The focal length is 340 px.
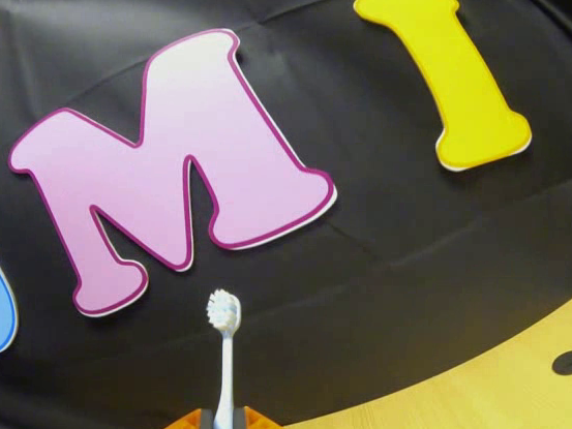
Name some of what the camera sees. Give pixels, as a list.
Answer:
- toothbrush [224, 366]

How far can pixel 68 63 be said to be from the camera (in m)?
0.369

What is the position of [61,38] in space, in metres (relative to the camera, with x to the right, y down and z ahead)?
(-0.323, -0.339, 0.366)

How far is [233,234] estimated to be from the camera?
0.393 metres

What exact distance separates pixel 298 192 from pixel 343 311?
18.3 cm

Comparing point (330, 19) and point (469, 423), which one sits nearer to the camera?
point (469, 423)

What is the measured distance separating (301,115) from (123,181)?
0.783ft

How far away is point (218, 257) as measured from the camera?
397 millimetres

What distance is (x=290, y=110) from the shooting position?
0.386 metres

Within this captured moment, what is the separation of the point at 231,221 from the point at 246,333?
0.560ft

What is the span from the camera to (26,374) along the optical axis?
38.6cm

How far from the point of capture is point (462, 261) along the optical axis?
41.4 centimetres

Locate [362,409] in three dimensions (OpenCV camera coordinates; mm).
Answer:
(138, 336, 428)

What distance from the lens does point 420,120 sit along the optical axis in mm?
392

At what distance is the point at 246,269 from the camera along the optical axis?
40.1cm

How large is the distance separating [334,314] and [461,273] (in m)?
0.195
